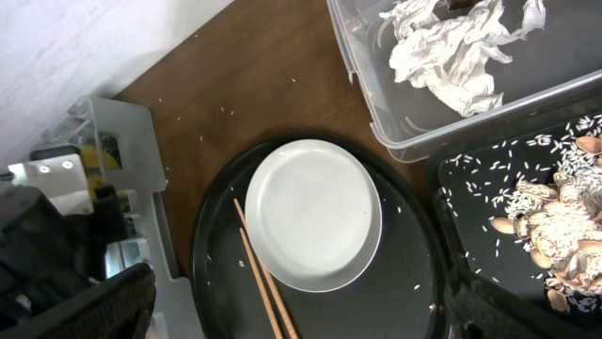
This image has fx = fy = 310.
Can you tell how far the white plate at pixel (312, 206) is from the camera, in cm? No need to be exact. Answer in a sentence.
The white plate at pixel (312, 206) sits 39 centimetres from the camera.
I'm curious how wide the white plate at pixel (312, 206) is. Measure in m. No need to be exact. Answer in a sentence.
In reality, the white plate at pixel (312, 206) is 0.18 metres wide.
